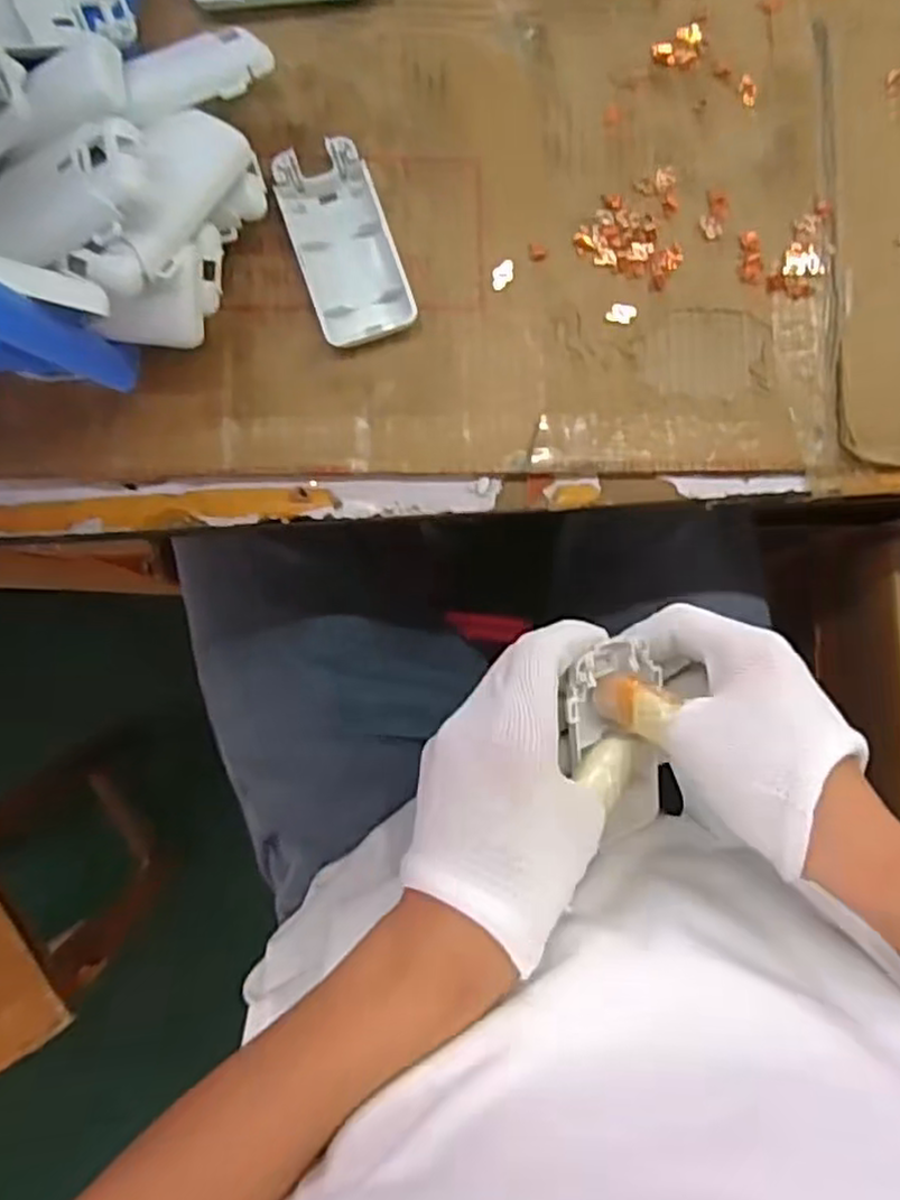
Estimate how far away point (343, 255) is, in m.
0.372
